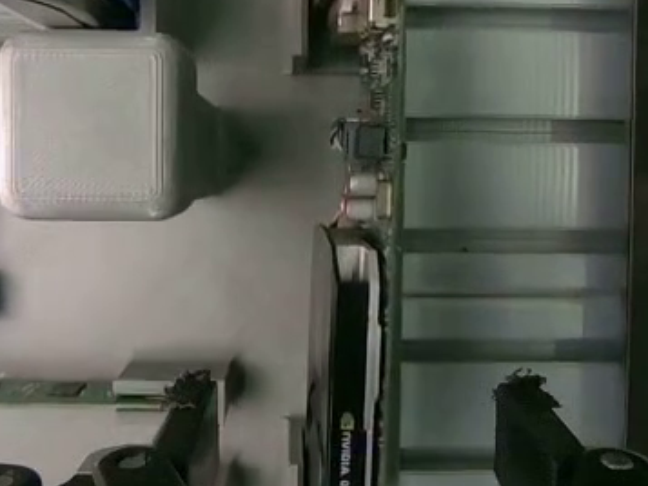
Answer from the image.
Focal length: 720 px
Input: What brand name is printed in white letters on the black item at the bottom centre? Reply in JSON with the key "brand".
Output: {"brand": "NVIDIA"}
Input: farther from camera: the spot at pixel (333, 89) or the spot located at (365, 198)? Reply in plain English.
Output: Probably the spot at pixel (333, 89).
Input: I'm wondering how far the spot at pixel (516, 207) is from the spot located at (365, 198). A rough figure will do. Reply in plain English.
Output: roughly 94 mm
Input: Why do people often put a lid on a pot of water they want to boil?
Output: The lid traps heat, so the water boils sooner.
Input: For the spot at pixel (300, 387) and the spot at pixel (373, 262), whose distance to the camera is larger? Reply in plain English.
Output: Farther: the spot at pixel (300, 387)
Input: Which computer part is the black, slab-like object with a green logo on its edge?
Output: A graphics card
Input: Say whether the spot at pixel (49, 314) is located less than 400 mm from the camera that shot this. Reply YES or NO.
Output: YES
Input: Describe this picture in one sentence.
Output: A two-fingered gripper with dark, frayed tips reaches over a pale grey surface holding computer parts and circuit boards, with a rounded grey block at the upper left and a slotted metal frame on the right.
